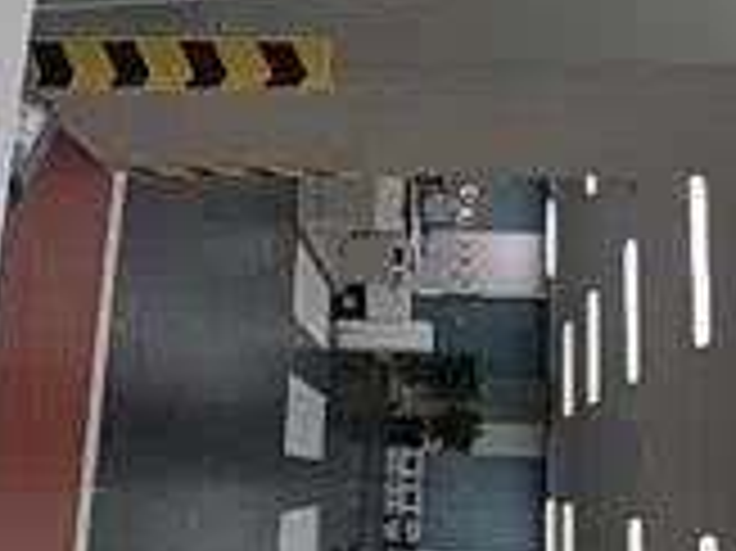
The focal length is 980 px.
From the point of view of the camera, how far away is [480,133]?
2592 millimetres

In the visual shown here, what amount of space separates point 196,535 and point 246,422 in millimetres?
1113

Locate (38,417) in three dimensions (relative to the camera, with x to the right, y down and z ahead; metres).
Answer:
(-0.903, 0.387, 2.640)

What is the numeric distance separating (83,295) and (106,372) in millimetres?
347

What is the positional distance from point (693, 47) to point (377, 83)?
702mm

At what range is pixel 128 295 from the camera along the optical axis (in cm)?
336.4

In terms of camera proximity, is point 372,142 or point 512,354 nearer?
point 372,142

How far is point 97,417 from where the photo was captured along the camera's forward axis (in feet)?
10.164

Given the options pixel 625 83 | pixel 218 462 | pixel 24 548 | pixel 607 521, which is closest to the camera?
pixel 625 83

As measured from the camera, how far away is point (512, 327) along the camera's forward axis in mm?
14457

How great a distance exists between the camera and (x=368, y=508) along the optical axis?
11897 mm

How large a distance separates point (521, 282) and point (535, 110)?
1173.7 centimetres

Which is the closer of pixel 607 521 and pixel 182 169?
pixel 182 169

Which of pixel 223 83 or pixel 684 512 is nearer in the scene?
pixel 223 83

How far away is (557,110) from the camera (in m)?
2.432

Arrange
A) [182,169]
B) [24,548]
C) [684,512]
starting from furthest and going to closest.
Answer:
[684,512] → [182,169] → [24,548]

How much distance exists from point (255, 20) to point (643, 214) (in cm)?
639.4

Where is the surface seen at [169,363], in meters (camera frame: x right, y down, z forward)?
(-0.801, 0.350, 3.902)

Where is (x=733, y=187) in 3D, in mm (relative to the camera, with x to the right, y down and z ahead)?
(2111, -518, 5804)

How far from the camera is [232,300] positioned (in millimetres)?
4995

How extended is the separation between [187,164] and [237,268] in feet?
7.000

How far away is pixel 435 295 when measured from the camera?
1452.7 cm

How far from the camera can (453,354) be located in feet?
47.435
